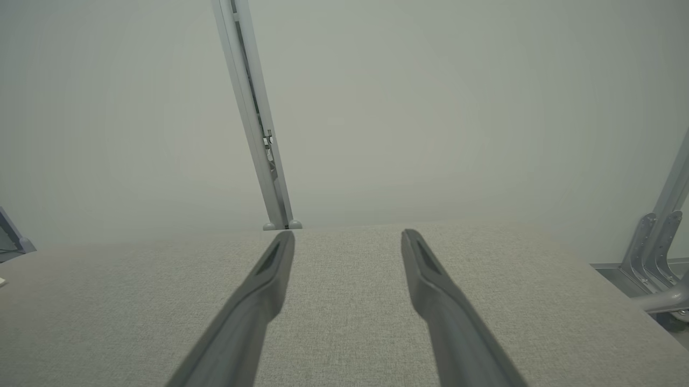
Query: what is distance of the spot at pixel (613, 104) to the camera
(Unit: inches) Just the number.
Result: 22
Query: In this picture, how far from the camera is the spot at pixel (377, 346) in inches? Just the number.
Result: 9
Query: The spot at pixel (637, 217) is how far from the camera in inches? Just the number.
Result: 26
Query: What's the front-to-back distance from the spot at pixel (621, 33) to the spot at pixel (93, 29), relative to the camera in inches? Just the number.
Result: 3
